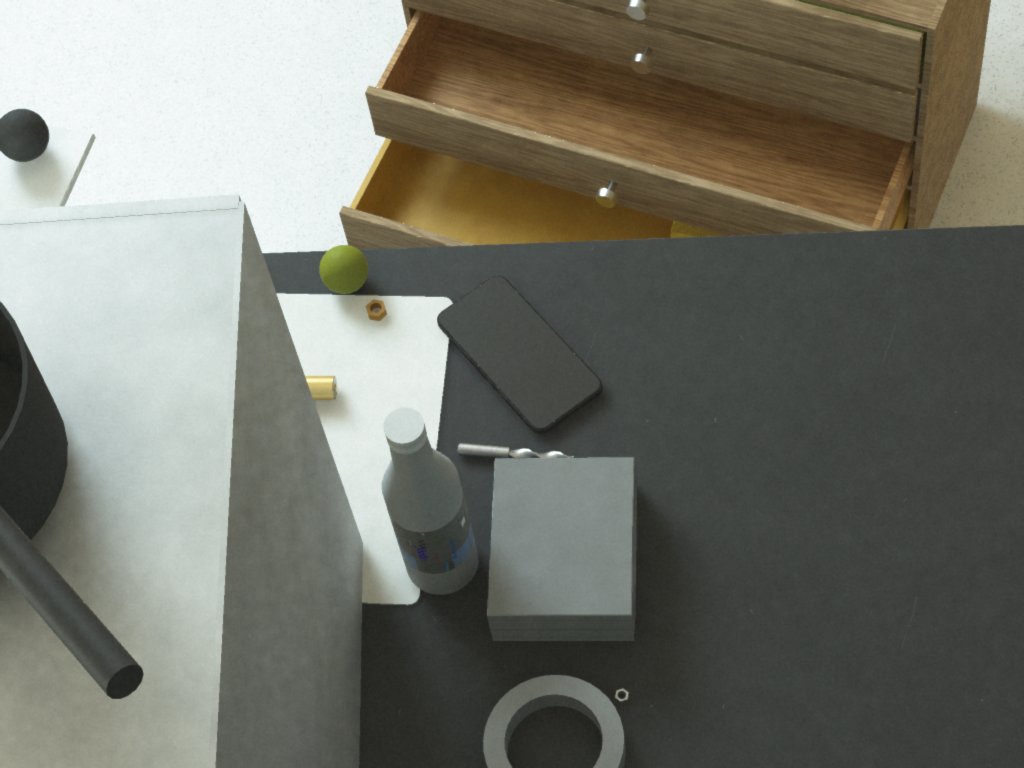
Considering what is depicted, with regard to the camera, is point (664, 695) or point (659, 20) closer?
point (664, 695)

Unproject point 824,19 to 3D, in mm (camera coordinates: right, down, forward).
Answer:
(346, -404, 2498)

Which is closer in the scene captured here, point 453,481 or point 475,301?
point 453,481

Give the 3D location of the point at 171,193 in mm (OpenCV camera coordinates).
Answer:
(-465, -260, 3080)

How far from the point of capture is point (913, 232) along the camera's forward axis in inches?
77.24

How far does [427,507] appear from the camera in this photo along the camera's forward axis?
1704 millimetres

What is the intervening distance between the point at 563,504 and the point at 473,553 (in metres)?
0.083

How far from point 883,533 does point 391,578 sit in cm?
40.1

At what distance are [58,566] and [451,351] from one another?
2.233ft

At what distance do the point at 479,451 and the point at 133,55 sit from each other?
1.513 metres

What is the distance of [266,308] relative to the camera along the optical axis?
1.485m

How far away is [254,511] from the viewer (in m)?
1.400

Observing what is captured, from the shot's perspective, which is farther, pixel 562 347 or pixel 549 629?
pixel 562 347

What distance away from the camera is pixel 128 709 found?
126.4 cm

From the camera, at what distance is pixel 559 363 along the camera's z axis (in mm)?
1918

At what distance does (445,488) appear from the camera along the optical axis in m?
1.705

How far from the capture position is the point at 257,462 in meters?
1.420
